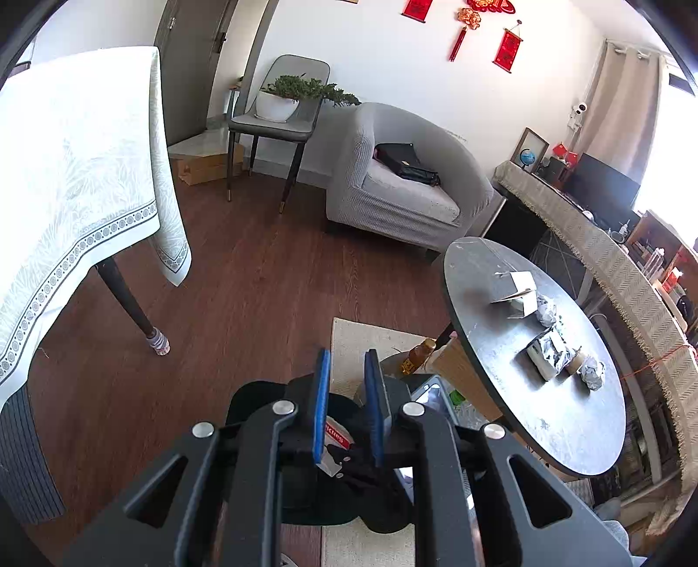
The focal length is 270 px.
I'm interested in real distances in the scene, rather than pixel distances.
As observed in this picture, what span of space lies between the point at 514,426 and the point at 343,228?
1.290 m

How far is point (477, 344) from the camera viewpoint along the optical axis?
252mm

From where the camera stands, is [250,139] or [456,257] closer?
[456,257]

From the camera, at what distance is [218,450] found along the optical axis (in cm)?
6.7

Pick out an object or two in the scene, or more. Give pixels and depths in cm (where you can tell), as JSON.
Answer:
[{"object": "cloth-covered dining table", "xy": [74, 183]}, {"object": "opened white carton", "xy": [517, 290]}, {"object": "round dark table", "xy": [480, 279], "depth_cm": 35.6}, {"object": "grey armchair", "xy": [393, 183], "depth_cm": 107.2}]

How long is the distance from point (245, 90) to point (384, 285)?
144.2 cm

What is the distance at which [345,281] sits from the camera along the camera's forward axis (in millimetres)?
1082

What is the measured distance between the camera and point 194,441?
0.062m

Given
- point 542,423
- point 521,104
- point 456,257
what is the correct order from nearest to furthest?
point 542,423
point 456,257
point 521,104

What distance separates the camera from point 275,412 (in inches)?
3.14

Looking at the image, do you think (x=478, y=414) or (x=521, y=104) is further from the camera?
(x=521, y=104)

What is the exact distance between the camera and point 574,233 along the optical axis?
2.983 feet

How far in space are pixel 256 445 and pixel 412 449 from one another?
0.150ft

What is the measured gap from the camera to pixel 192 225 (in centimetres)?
104.1

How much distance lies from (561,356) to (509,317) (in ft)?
0.306

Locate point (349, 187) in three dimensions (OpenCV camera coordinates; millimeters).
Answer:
(10, -422, 1064)

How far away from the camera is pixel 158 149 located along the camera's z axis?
0.285m

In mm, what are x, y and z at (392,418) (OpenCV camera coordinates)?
(15, 43, 81)
